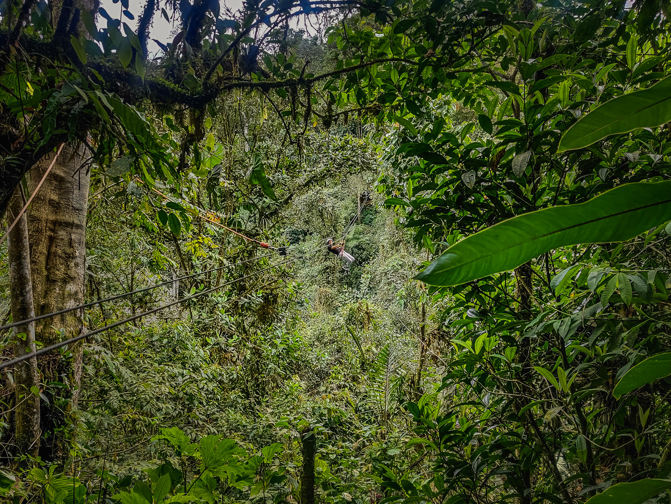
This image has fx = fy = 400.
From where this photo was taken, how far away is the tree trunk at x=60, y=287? approx. 14.5ft
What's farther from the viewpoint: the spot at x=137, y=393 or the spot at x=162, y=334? the spot at x=162, y=334
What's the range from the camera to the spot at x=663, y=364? approx. 5.2ft
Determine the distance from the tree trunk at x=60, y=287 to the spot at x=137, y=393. approx. 5.7ft
